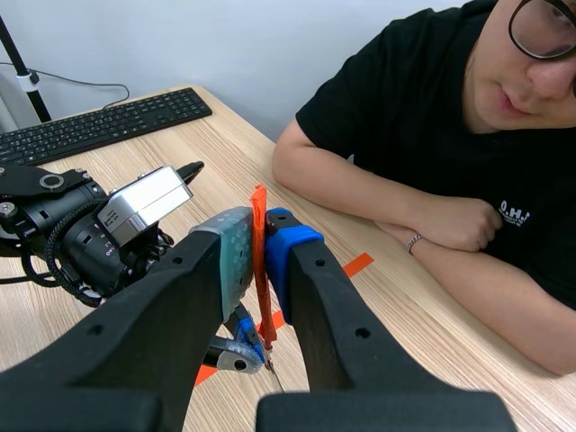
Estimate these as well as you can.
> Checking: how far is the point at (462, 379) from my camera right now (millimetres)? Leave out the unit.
424
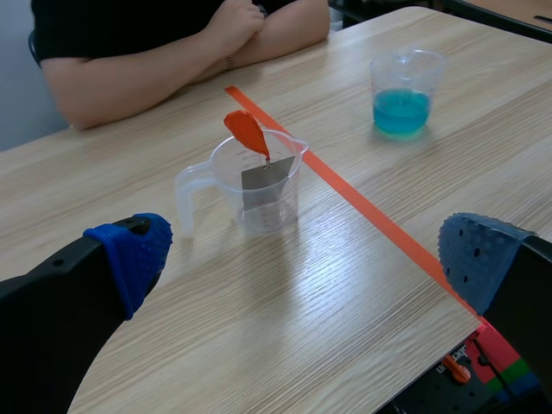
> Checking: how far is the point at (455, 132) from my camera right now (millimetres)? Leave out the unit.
470
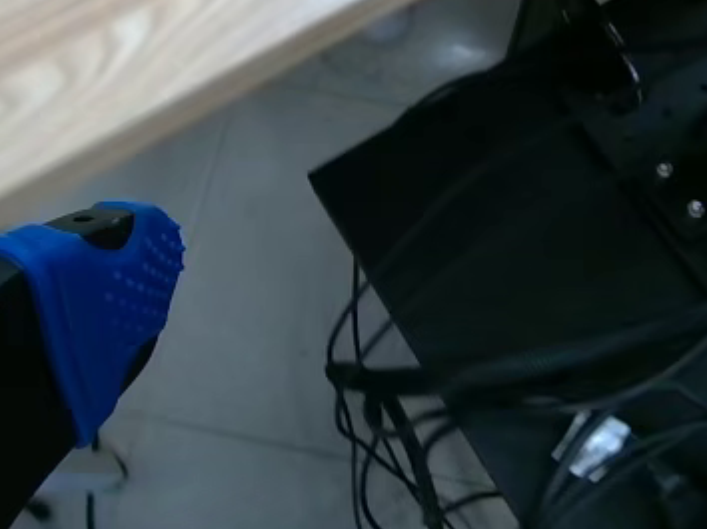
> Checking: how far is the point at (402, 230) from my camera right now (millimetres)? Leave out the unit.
480
